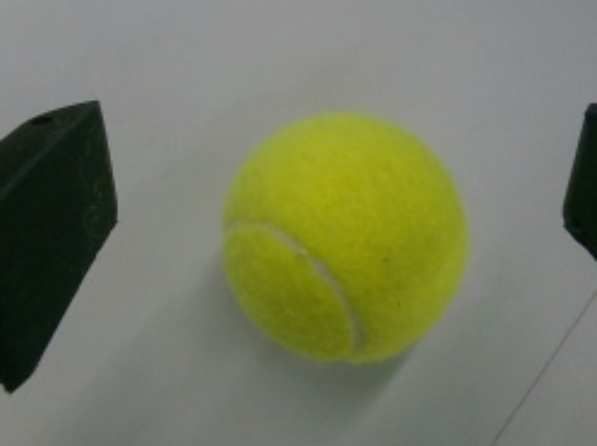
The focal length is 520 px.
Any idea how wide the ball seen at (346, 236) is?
The real-world width of the ball seen at (346, 236) is close to 6 centimeters.
